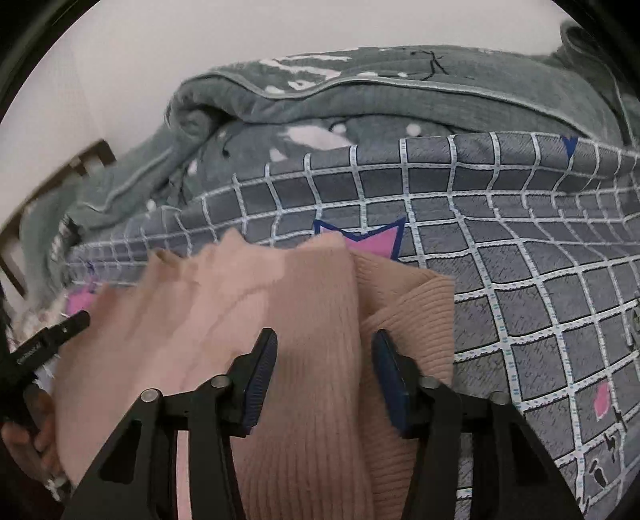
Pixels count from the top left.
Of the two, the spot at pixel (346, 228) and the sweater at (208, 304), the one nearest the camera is the sweater at (208, 304).
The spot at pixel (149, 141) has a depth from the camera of thirty-three centimetres.
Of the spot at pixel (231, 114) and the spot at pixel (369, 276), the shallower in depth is the spot at pixel (369, 276).
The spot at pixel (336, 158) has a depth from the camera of twenty centimetres.
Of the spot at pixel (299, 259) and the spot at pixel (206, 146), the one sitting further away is the spot at pixel (206, 146).
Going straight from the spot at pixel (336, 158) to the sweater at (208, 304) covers seventeen centimetres.
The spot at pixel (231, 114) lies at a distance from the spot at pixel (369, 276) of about twenty-seven centimetres.
